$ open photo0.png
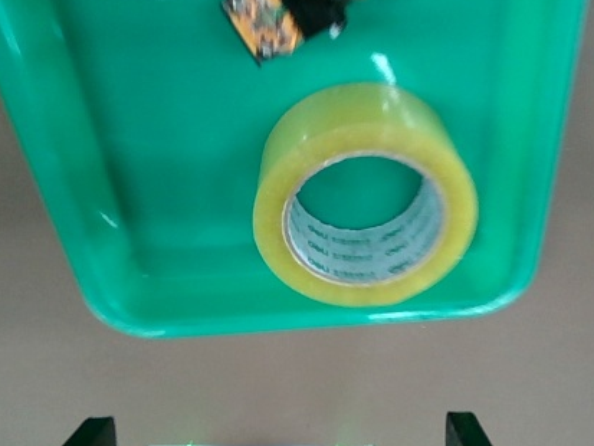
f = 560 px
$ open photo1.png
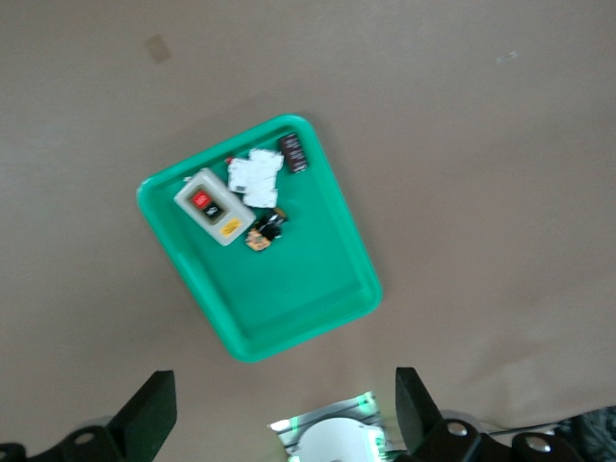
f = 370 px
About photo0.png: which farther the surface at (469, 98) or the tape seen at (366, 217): the tape seen at (366, 217)
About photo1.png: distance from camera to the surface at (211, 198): 50 cm
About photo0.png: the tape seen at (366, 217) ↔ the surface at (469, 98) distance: 9 cm
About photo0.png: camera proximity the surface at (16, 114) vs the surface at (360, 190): the surface at (16, 114)
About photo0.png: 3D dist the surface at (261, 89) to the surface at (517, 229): 16 cm
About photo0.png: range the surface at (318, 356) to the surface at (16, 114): 25 cm
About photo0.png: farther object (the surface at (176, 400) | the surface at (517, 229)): the surface at (176, 400)
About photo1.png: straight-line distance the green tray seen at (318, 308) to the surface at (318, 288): 4 cm
